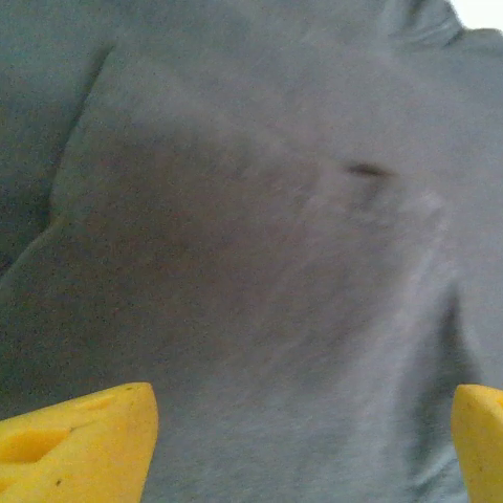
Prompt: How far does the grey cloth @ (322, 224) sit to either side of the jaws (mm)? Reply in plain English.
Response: My estimate is 9 millimeters right.

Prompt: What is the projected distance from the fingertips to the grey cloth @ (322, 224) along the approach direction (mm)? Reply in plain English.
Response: The grey cloth @ (322, 224) is 98 millimeters ahead.

